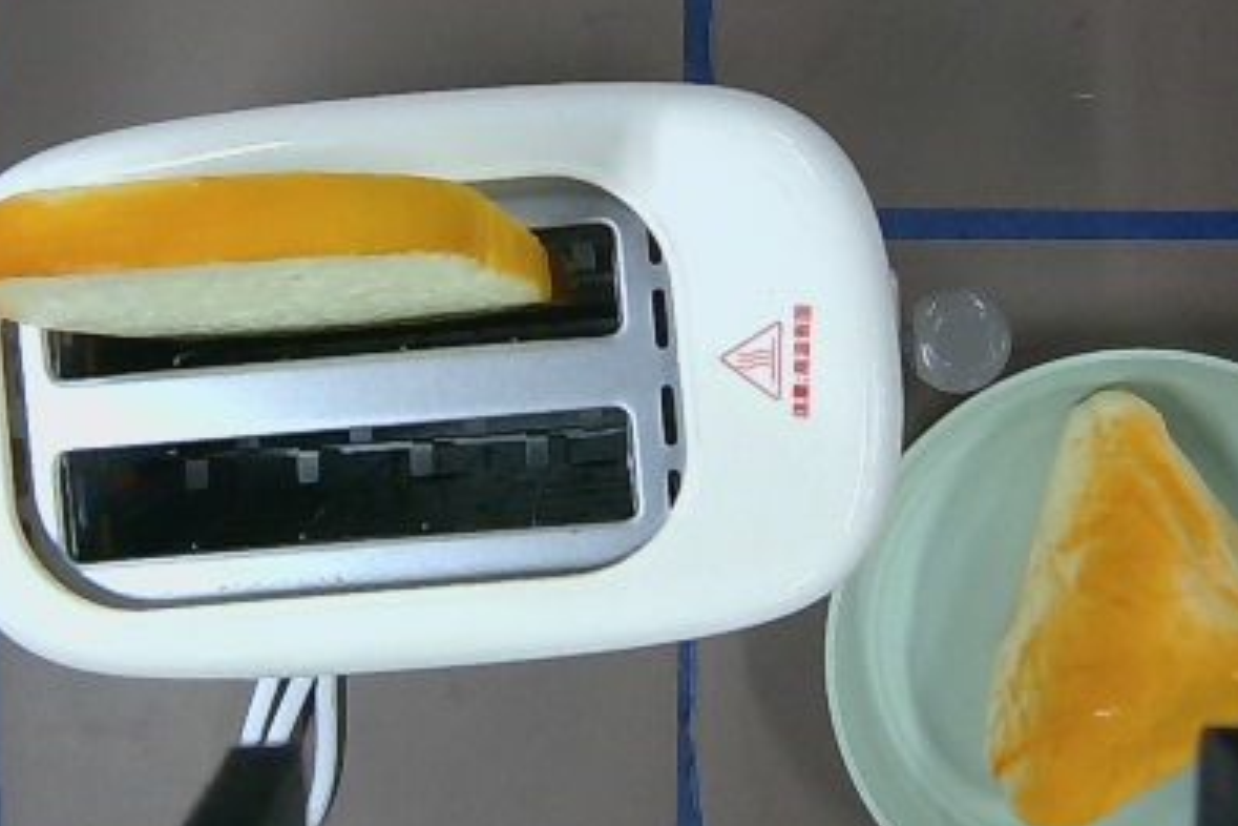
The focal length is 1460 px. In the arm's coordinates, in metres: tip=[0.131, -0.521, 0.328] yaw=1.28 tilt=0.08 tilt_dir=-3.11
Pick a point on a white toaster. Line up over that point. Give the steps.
White toaster: pixel (760, 546)
Where the gripper would land: (709, 485)
Gap right in the picture ≈ 0.012 m
Gap up in the picture ≈ -0.014 m
Picture right, in the arm's axes = (cos(yaw), sin(yaw)) = (cos(1.28), sin(1.28)) = (0.287, 0.958)
Picture up, in the arm's axes = (-sin(yaw), cos(yaw)) = (-0.958, 0.287)
Move = gap right · picture right + gap up · picture up = 0.012 · (0.287, 0.958) + (-0.014) · (-0.958, 0.287) = (0.017, 0.007) m
Goal = tip + move = (0.131, -0.521) + (0.017, 0.007) = (0.148, -0.514) m
Distance to move = √(0.017² + 0.007²) = 0.018 m
Lined up before moving (within 0.02 m)? 0.018 < 0.02, so yes
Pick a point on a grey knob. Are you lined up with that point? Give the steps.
Grey knob: pixel (962, 332)
Where the gripper would land: (709, 485)
Gap right in the picture ≈ 0.060 m
Gap up in the picture ≈ 0.031 m
Picture right, in the arm's axes = (cos(yaw), sin(yaw)) = (cos(1.28), sin(1.28)) = (0.287, 0.958)
Picture up, in the arm's axes = (-sin(yaw), cos(yaw)) = (-0.958, 0.287)
Move = gap right · picture right + gap up · picture up = 0.060 · (0.287, 0.958) + 0.031 · (-0.958, 0.287) = (-0.012, 0.066) m
Goal = tip + move = (0.131, -0.521) + (-0.012, 0.066) = (0.119, -0.455) m
Distance to move = √((-0.012)² + 0.066²) = 0.067 m
Lined up (within 0.02 m)? 0.067 ≥ 0.02, so no
